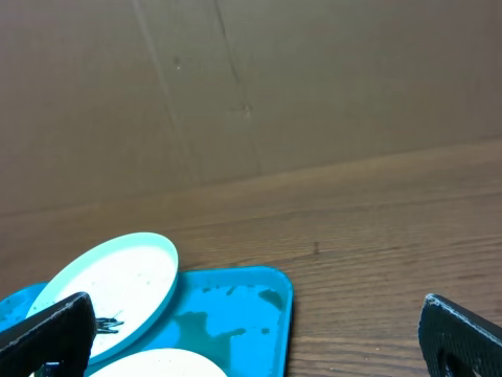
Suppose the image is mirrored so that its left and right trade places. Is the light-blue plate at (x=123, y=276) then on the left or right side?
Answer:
Right
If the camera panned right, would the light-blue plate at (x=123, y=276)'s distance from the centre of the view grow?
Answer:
Yes
